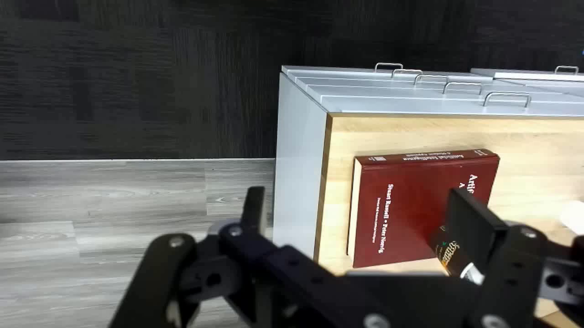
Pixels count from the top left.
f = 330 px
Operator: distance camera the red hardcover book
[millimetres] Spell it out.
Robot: Five hundred forty-nine millimetres.
